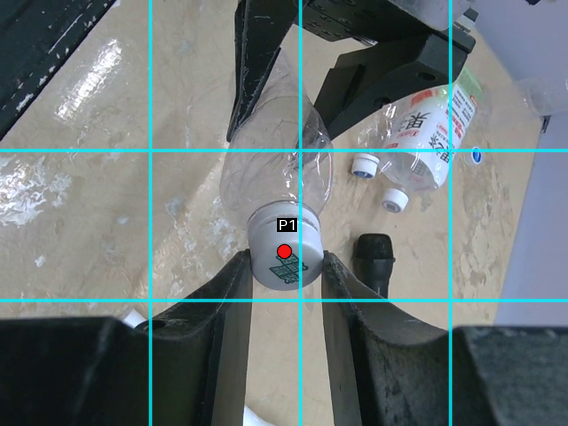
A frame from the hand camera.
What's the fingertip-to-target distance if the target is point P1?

0.8 inches

